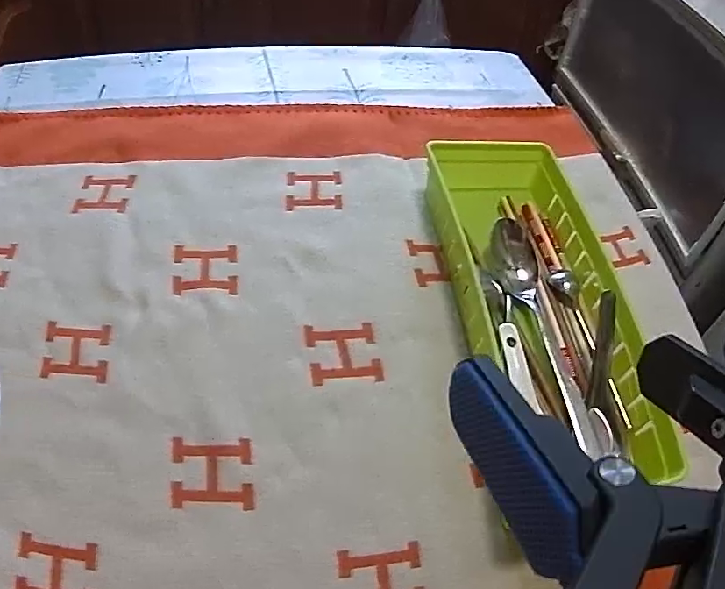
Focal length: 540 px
please estimate depth for pixel (634,328)
[1] 13 inches [2] 6 inches
-> 1
How far off is pixel (315,479) from whoever took this picture?
[1] 11 inches [2] 6 inches [3] 3 inches
-> 1
Which of these is closer to the viewer: pixel (184,38) or pixel (484,156)?
[1] pixel (484,156) [2] pixel (184,38)
-> 1
